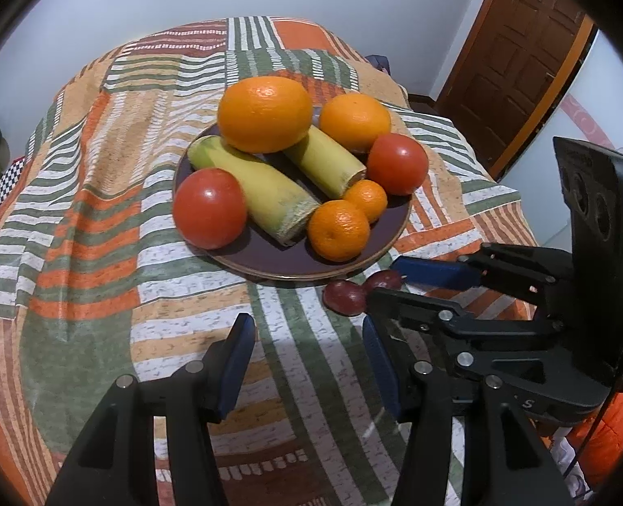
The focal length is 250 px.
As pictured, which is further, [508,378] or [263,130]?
[263,130]

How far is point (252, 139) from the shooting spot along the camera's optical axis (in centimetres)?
14.4

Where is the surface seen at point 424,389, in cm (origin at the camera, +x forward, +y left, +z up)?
(6.4, -3.6, -4.3)

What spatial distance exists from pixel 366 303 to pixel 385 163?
0.317 feet

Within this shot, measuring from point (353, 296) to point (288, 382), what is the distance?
0.06 metres

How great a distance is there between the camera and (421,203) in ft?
0.68

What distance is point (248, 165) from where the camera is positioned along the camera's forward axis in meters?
0.16

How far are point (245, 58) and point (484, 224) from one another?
414mm

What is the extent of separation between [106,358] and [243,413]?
0.326 feet

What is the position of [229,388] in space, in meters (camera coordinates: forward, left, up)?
(0.075, 0.029, -0.047)

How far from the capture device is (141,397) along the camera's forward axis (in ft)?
0.19

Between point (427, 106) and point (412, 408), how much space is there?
2347 mm

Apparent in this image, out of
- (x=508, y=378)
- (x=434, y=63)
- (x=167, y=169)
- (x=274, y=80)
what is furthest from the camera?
(x=434, y=63)

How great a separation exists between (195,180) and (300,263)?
81 millimetres

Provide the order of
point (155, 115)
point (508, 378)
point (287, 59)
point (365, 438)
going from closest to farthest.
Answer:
point (508, 378), point (365, 438), point (155, 115), point (287, 59)

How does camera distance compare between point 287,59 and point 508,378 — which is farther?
point 287,59

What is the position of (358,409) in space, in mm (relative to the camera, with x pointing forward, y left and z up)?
(117, -26, -86)

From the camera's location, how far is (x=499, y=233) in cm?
21.9

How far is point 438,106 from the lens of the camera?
5.538 feet

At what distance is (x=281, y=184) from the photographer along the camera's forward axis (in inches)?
6.07

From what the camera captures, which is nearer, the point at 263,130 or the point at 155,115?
the point at 263,130

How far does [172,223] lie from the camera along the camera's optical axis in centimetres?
15.7

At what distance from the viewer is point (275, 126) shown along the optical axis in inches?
5.53
